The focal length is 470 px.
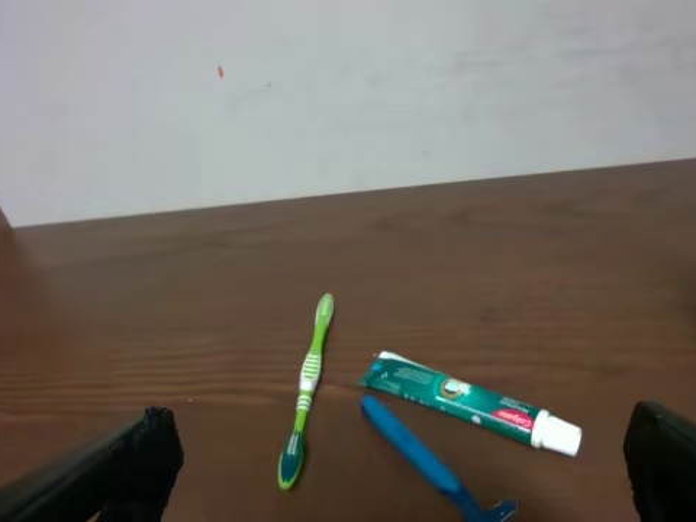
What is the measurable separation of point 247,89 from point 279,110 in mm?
42

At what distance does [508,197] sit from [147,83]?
43.8 cm

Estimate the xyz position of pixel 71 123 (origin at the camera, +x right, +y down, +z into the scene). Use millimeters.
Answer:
(-331, -165, 596)

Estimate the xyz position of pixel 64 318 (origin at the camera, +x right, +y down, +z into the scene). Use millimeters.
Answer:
(-268, 54, 470)

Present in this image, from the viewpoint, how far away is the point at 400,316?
1.266 feet

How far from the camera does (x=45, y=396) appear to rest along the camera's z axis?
0.376 m

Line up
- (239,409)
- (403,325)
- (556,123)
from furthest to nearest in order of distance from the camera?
(556,123) > (403,325) > (239,409)

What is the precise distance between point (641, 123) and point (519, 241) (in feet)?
0.819

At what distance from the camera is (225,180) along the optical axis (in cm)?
62.2

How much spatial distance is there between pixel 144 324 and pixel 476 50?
44.1cm

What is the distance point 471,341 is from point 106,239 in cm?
48.1

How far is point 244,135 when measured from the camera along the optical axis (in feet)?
1.922

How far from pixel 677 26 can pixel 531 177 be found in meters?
0.220

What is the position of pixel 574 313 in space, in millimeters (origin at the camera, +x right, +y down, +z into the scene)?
(177, 41, 351)

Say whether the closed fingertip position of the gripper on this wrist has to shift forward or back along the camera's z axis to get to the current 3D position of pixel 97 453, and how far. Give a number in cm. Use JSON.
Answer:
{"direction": "back", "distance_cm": 2.0}

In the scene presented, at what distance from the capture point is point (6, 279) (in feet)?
1.840

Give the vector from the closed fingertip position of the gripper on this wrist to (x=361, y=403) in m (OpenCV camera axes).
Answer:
(0.002, 0.061, 0.220)

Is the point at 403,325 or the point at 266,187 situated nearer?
the point at 403,325

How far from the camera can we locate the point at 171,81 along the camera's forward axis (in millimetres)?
557

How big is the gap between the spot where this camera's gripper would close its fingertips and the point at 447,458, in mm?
197

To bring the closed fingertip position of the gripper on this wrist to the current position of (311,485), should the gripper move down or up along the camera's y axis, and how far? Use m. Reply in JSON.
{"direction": "down", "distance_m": 0.094}

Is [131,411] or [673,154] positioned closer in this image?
[131,411]

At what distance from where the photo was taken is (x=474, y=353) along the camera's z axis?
0.335 metres

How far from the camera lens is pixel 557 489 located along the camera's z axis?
0.239 m

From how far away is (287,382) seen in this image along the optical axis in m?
0.345

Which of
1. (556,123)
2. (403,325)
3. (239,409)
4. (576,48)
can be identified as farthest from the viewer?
(556,123)
